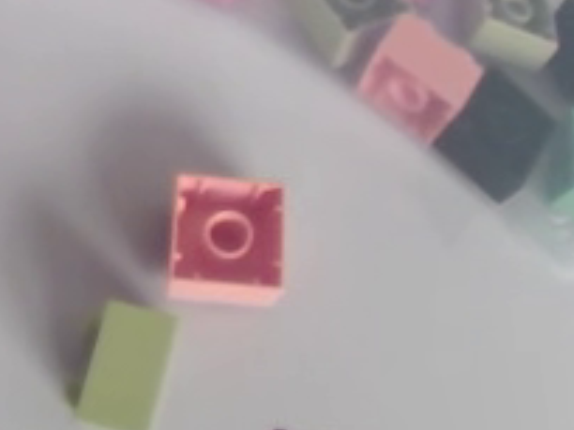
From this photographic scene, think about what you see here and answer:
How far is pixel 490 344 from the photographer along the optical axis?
20.5cm

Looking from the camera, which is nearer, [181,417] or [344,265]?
[181,417]

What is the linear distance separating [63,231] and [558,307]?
17.3cm

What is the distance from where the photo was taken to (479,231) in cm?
21.9

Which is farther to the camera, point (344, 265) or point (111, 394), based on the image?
point (344, 265)

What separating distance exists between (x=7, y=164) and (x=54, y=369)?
0.225 ft

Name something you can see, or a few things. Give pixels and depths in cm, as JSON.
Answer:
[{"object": "yellow-green brick", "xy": [125, 363], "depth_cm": 14.6}, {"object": "salmon-red brick", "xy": [223, 234], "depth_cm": 17.8}]

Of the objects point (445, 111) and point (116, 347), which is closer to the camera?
point (116, 347)

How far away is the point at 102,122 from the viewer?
0.202 m

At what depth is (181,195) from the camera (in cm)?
17.7

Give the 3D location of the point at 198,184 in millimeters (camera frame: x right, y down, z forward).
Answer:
(-25, -9, 178)

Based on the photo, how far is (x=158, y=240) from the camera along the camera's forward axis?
7.54 inches

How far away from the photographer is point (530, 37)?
0.148m

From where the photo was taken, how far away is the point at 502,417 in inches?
7.77

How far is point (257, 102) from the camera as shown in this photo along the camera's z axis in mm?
216

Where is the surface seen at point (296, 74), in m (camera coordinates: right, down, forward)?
(0.005, -0.049, 0.224)

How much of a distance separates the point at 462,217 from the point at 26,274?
14.6 centimetres

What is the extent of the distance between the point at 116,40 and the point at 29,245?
81mm
